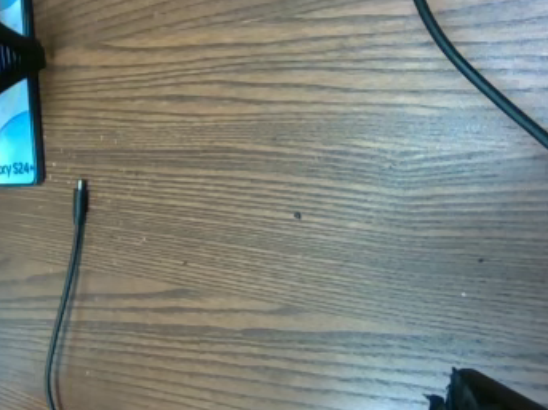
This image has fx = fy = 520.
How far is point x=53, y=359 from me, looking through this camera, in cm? 39.8 cm
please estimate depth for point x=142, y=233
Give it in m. 0.343 m
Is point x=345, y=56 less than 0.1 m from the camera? no
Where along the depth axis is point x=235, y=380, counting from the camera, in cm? 32.6 cm
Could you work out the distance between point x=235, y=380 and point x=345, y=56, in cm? 20.3 cm
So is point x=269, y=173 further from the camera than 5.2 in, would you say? yes
